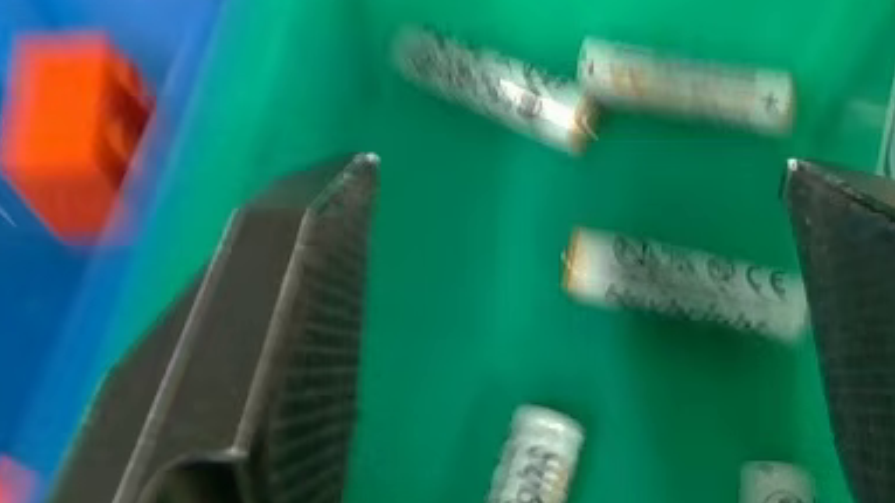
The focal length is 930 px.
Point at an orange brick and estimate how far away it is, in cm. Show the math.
Position in the image: (73, 120)
Edges: (31, 210), (100, 36)
Apparent size = √((100 - 31)² + (210 - 36)²) = 187 px
Physical size ≈ 3.8 cm
Depth = focal length × physical size / apparent size = 930 × 3.8 / 187 = 18.9 cm
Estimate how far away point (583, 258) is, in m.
0.196
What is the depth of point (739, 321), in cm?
18.6
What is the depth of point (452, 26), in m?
0.221
